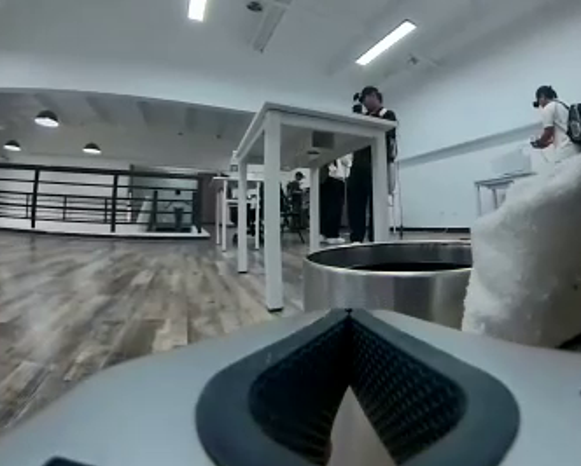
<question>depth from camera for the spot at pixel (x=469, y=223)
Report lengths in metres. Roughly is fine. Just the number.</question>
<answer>3.73</answer>
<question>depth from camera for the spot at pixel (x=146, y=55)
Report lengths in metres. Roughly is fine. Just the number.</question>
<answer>3.59</answer>
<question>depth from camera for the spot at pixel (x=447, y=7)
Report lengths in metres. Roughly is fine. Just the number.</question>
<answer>2.50</answer>
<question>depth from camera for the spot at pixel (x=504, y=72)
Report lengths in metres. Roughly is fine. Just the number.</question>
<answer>2.58</answer>
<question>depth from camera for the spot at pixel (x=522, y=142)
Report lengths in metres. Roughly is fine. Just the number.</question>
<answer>2.66</answer>
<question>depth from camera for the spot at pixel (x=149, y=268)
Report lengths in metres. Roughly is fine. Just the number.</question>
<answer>1.74</answer>
